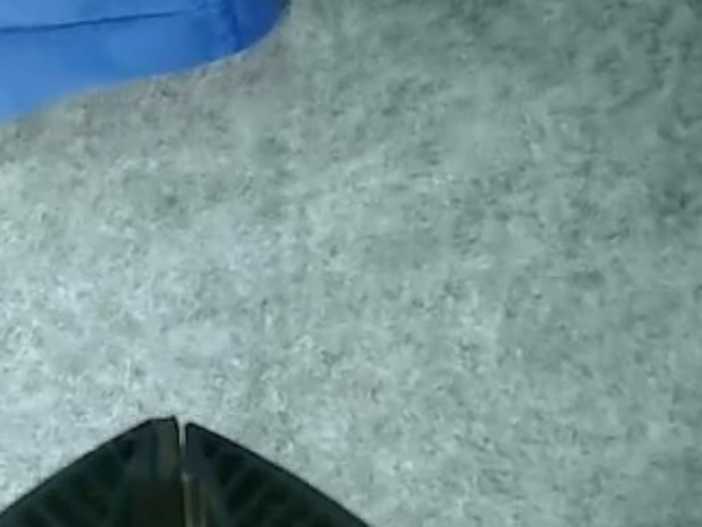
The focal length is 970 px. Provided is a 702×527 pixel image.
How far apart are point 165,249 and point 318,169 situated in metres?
0.039

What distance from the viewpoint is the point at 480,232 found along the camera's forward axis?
0.221 meters

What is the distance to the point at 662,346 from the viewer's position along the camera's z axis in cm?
23.0

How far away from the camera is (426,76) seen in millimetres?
211

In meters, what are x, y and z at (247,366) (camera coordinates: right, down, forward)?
(-0.024, 0.024, 0.226)

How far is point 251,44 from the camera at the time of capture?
7.72 inches

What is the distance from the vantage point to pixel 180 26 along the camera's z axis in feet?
0.609

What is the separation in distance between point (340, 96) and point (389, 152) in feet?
0.054

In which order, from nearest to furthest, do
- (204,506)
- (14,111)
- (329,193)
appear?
(204,506) < (14,111) < (329,193)

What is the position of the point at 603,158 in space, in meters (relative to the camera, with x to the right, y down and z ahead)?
(0.054, -0.022, 0.218)

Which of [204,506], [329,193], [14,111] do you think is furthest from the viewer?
[329,193]

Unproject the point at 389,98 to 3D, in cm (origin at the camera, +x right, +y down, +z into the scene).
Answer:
(0.8, -3.5, 21.2)

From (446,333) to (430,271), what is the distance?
15mm

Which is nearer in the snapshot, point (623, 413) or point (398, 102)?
point (398, 102)

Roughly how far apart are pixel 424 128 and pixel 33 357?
0.105 metres

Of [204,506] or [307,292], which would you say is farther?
[307,292]

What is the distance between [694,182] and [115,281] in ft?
0.422

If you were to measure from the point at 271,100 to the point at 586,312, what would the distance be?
0.085 m

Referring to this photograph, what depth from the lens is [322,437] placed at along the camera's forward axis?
9.12 inches

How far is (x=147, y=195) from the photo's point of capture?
0.703 feet

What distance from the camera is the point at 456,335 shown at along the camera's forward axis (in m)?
0.226

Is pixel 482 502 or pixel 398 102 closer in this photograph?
pixel 398 102

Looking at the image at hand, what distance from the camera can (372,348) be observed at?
0.226 meters
